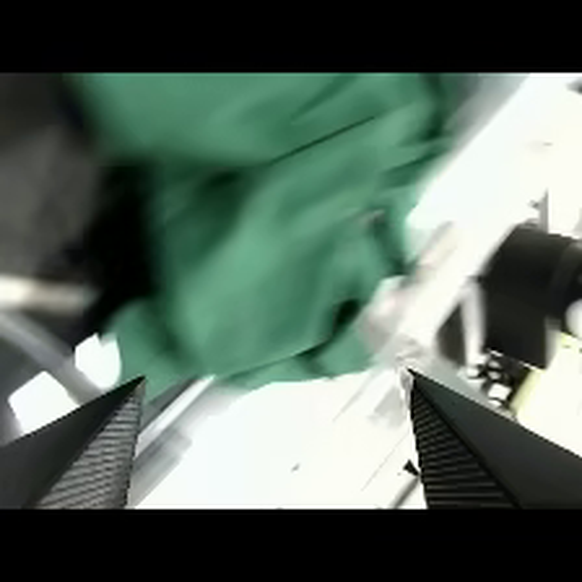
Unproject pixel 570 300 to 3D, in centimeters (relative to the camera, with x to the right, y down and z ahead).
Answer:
(27.0, -0.1, 56.3)

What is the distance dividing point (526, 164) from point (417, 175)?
0.734 feet

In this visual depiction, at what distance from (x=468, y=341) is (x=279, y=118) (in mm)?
376

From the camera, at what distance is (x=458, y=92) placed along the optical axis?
50.2cm

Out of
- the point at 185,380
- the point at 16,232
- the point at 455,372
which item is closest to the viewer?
the point at 16,232

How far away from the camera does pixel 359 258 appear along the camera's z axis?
1.529 feet

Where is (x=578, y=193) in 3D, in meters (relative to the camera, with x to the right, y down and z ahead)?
(0.397, -0.139, 0.807)

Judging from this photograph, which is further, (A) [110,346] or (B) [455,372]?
(B) [455,372]

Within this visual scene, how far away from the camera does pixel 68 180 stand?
10.58 inches

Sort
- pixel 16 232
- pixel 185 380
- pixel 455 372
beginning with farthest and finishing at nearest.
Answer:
pixel 455 372, pixel 185 380, pixel 16 232

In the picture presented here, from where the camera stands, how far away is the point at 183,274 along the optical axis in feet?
1.077

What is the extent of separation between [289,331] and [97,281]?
0.502 ft

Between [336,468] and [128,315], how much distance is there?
288mm

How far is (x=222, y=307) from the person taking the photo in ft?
1.179

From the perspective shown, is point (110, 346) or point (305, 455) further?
point (305, 455)

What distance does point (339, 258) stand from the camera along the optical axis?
44.0cm

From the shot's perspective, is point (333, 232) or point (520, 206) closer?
point (333, 232)

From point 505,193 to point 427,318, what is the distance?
0.176 meters

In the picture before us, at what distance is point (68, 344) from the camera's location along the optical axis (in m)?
0.296

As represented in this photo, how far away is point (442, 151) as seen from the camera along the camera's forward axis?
1.683 ft

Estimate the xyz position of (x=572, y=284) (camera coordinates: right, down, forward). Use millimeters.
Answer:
(270, -15, 559)

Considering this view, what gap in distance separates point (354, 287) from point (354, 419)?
0.121 meters

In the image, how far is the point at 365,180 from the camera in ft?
1.393
